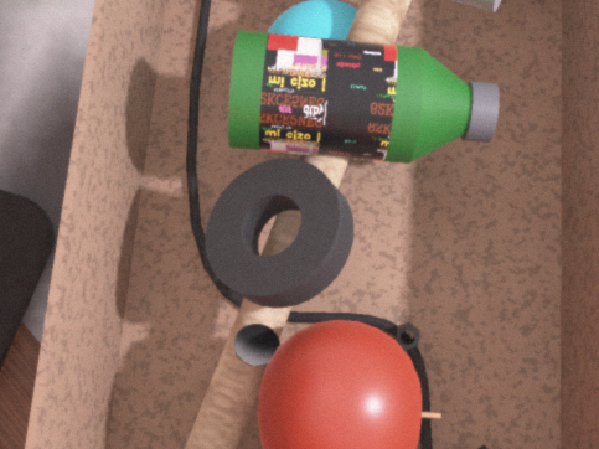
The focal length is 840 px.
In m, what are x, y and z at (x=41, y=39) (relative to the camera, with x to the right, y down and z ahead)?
(-0.164, -0.118, 0.540)

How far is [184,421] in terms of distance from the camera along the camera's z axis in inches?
18.52

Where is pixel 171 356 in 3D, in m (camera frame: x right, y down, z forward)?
(-0.073, 0.076, 0.480)

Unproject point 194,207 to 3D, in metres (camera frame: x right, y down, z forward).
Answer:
(-0.062, -0.010, 0.497)

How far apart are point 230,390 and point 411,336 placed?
0.12 metres

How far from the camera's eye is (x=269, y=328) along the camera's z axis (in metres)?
0.41

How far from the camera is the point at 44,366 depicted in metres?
0.36

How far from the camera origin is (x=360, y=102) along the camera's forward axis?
1.305ft

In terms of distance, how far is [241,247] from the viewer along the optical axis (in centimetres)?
40.2

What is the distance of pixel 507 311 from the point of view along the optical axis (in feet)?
1.57

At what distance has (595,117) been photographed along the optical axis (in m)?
0.44

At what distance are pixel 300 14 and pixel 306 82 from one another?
7.9 cm

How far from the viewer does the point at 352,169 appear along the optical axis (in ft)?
1.66

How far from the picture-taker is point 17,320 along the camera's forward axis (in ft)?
1.59
